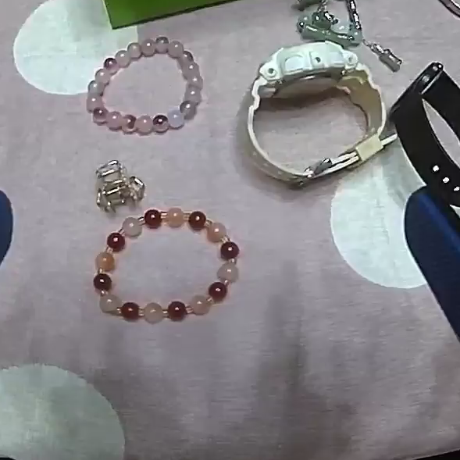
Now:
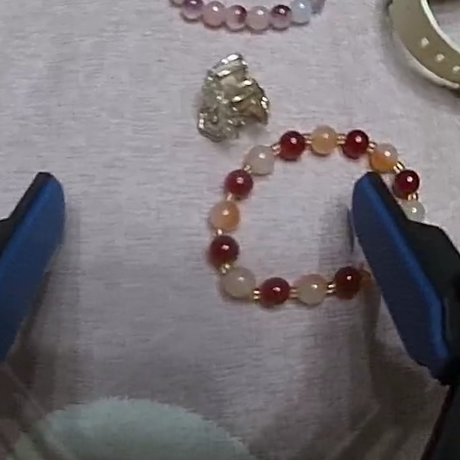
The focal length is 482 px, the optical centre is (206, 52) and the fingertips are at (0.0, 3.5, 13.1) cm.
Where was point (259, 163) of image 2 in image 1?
[130, 230]
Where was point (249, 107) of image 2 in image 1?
[126, 192]
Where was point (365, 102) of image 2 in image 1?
[213, 190]
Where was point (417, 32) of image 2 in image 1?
[249, 146]
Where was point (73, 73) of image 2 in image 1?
[22, 158]
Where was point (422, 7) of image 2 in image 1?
[248, 130]
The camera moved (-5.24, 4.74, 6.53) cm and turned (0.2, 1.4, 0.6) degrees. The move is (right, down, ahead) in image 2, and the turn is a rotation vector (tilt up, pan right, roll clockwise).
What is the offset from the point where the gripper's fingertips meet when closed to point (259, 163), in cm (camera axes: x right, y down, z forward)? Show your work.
In image 1: (130, 230)
Lens distortion: significant, but it mostly cancels in the depth
Corrected for the turn = (130, 230) rotated by (-0.2, -1.4, -0.6) degrees = (120, 234)
Parallax in x = 120 - 259 = -139 px
Pixels from centre = 120 - 206 = -86 px
Depth = (focal length * move right - pixels from centre * move ahead) / parallax = (482 * (-5.24) - (-86) * 6.53) / (-139) = (-2525.68 - (-561.58)) / (-139) = -1964.1 / (-139) = 14.1 cm
Right of the camera = (x - centre x) * depth / focal length = (259 - 206) * 14.1 / 482 = 1.6 cm
Down from the camera = (y - centre y) * depth / focal length = (163 - 52) * 14.1 / 482 = 3.2 cm
Offset = (right, down, depth) - fingertips = (1.6, 3.2, 14.1) - (0.0, 3.5, 13.1) = (1.6, -0.3, 1.0) cm
Is that point where the fingertips would close? maybe
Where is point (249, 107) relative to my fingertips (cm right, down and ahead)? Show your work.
In image 1: (126, 192)
Lens distortion: small
Corrected for the turn = (126, 192) rotated by (-0.2, -1.4, -0.6) degrees = (115, 195)
Parallax in x = 115 - 249 = -134 px
Pixels from centre = 115 - 206 = -91 px
Depth = (focal length * move right - pixels from centre * move ahead) / parallax = (482 * (-5.24) - (-91) * 6.53) / (-134) = (-2525.68 - (-594.23)) / (-134) = -1931.45 / (-134) = 14.4 cm
Right of the camera = (x - centre x) * depth / focal length = (249 - 206) * 14.4 / 482 = 1.3 cm
Down from the camera = (y - centre y) * depth / focal length = (107 - 52) * 14.4 / 482 = 1.6 cm
Offset = (right, down, depth) - fingertips = (1.3, 1.6, 14.4) - (0.0, 3.5, 13.1) = (1.3, -1.9, 1.3) cm
Is that point where the fingertips would close? no
